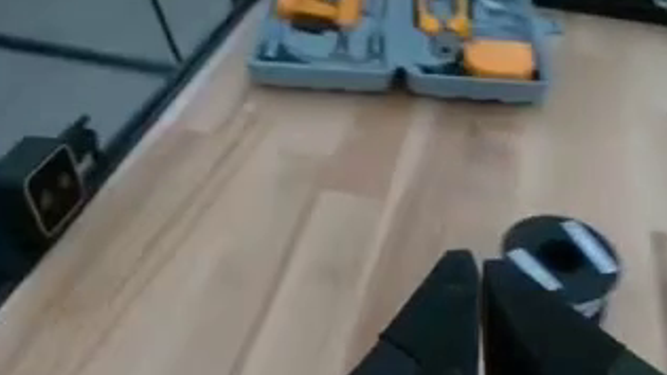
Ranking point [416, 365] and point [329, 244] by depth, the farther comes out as point [329, 244].
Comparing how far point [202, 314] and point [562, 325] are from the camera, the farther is point [202, 314].
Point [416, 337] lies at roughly 7.5 centimetres from the camera.
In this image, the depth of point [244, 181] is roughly 47.7 centimetres.
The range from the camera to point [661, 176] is 48.1 centimetres.
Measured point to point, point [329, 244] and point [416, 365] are 36.4 centimetres apart.
